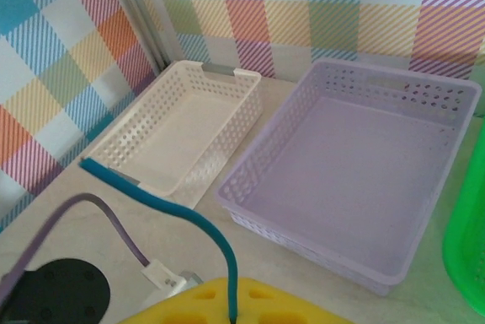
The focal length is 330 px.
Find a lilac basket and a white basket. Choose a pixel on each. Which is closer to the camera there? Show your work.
Lilac basket: at (338, 181), depth ≈ 51.7 cm
White basket: at (173, 142), depth ≈ 66.8 cm
Depths: 51.7 < 66.8
Answer: lilac basket
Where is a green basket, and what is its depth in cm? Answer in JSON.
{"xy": [473, 219], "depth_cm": 35.4}
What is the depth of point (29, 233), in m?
0.620
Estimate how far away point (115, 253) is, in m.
0.542
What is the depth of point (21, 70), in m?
0.630
